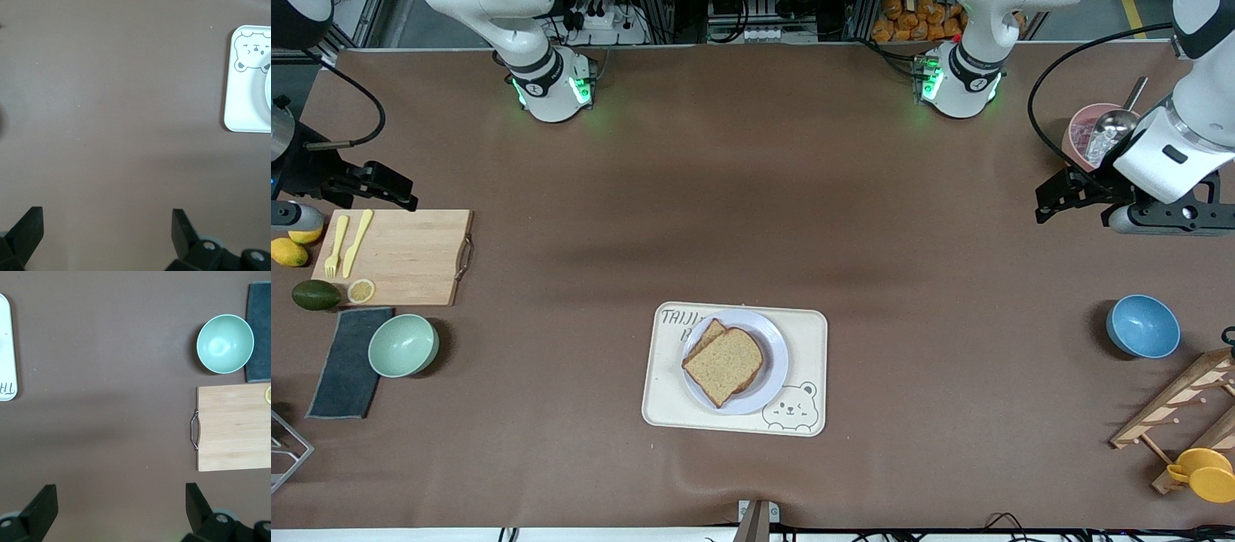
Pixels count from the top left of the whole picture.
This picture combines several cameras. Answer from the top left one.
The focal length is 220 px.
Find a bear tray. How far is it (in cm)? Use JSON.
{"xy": [247, 118], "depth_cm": 57.6}
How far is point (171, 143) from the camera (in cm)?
58.2
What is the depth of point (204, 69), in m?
0.561
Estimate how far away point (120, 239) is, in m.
0.610
